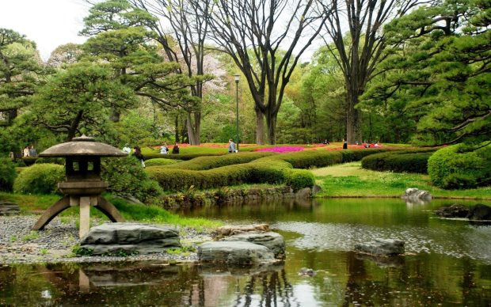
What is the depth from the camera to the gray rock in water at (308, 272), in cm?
854.7
